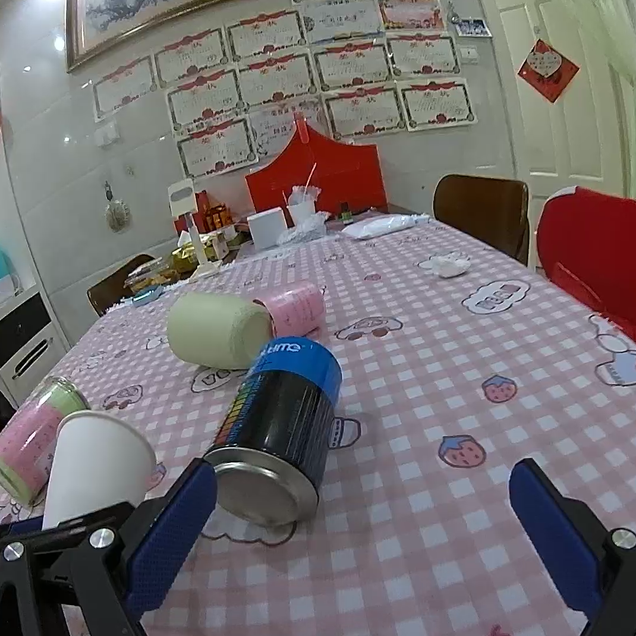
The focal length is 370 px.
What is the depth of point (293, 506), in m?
0.171
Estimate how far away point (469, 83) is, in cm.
104.6
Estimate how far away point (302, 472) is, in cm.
16.7
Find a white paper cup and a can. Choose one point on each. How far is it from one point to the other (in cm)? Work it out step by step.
White paper cup: at (104, 463), depth ≈ 15.7 cm
Can: at (266, 455), depth ≈ 16.0 cm
Difference in the image plane ≈ 9.6 cm
Depth difference = 16.0 - 15.7 = 0.3 cm
Total distance = sqrt(difference in the image plane^2 + depth difference^2) = sqrt(9.6^2 + 0.3^2) = 9.6 cm
